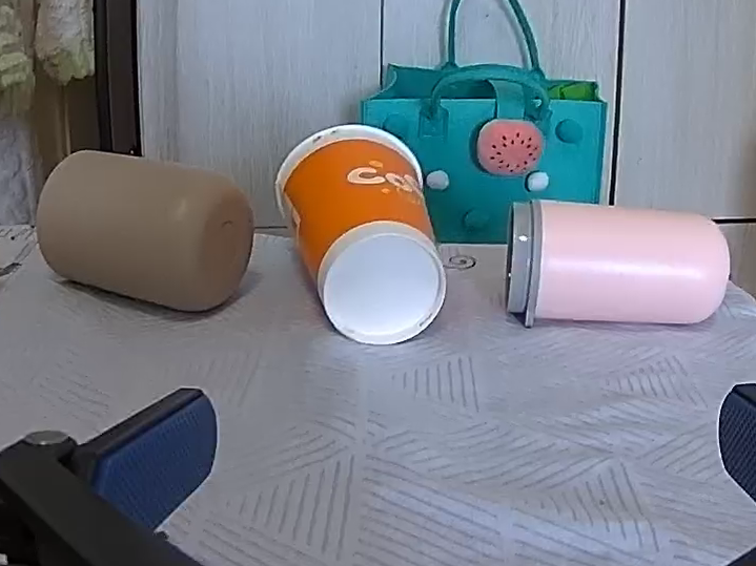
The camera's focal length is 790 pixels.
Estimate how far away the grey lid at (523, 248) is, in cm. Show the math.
Physical size ~ 5.7 cm
Endpoints: (521, 314), (525, 201)
Size in pixels = sqrt((525 - 521)**2 + (314 - 201)**2) = 113 px
Depth = focal length * physical size / size in pixels = 790 * 5.7 / 113 = 39.8 cm
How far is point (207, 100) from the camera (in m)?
1.063
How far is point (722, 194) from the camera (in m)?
1.227
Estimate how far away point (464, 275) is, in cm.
46.4
